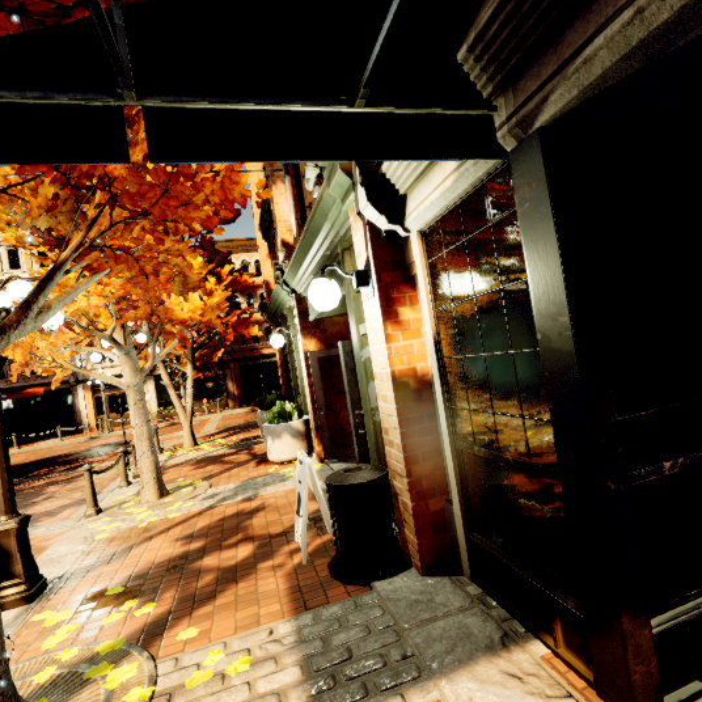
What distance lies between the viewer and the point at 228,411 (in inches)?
1016

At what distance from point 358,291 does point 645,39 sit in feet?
11.9

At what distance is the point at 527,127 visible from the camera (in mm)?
2094

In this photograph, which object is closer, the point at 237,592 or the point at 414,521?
the point at 414,521

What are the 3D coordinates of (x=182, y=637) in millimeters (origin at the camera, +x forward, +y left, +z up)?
(3391, 1325, -2264)

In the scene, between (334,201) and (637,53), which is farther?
(334,201)

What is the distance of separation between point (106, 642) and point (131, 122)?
3917 mm

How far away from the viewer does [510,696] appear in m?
2.32

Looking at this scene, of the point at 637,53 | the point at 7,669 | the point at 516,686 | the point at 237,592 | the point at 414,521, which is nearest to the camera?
the point at 637,53

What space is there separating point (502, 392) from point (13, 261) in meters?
33.9

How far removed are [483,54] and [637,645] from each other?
304 centimetres

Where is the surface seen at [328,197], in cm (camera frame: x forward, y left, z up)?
(454, 24, 167)

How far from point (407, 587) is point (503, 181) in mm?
3249

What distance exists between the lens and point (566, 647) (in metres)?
2.51

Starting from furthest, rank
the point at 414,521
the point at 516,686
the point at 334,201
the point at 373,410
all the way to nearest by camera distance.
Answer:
the point at 373,410 → the point at 334,201 → the point at 414,521 → the point at 516,686

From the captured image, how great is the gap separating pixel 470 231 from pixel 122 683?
396 cm

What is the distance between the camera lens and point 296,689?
8.72ft

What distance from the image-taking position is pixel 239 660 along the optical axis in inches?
118

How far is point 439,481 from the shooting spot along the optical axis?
378 cm

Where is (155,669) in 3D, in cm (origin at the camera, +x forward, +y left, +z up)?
(307, 139, -228)

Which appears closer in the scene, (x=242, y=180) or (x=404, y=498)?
(x=242, y=180)

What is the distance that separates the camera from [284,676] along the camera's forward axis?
9.15 feet

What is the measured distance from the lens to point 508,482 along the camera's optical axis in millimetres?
2892
